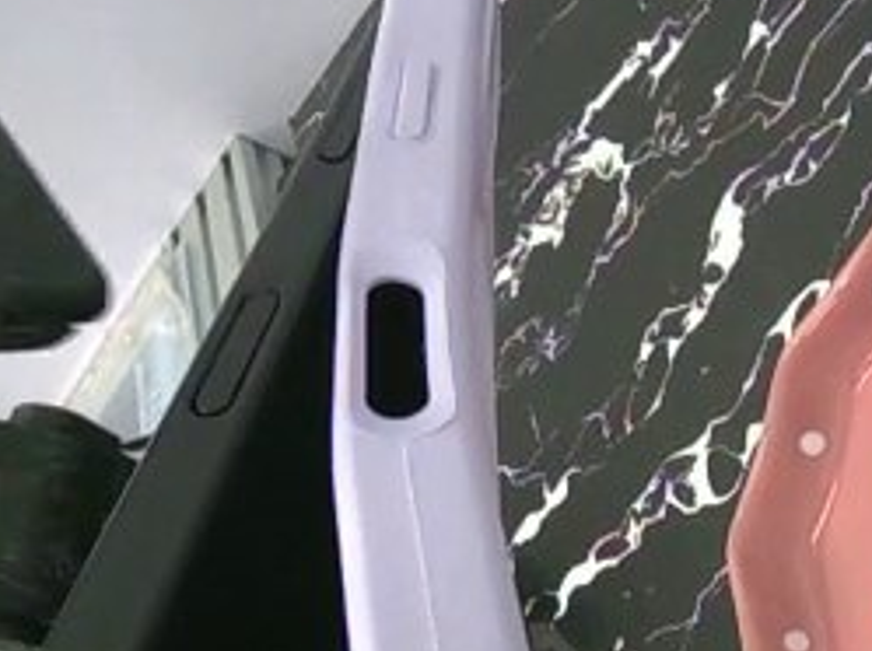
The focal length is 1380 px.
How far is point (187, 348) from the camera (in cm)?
73.5
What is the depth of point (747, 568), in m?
0.343
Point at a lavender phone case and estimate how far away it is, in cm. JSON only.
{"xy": [418, 484], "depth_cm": 10.1}
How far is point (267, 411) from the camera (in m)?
0.126
